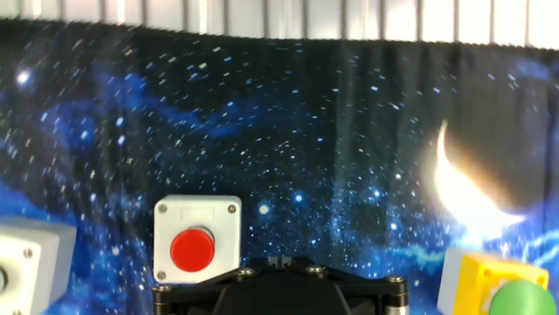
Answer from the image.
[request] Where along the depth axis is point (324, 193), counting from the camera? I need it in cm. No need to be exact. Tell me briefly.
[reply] Point (324, 193) sits 41 cm from the camera.
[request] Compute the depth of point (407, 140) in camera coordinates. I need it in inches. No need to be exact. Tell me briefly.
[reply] The depth of point (407, 140) is 16 in.
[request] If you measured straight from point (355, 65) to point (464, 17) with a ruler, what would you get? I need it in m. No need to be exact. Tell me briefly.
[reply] A string stretched from point (355, 65) to point (464, 17) would measure 0.13 m.
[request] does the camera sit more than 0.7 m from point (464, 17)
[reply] no
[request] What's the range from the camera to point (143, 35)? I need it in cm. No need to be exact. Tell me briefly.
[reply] Point (143, 35) sits 39 cm from the camera.
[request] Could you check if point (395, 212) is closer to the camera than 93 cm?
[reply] yes
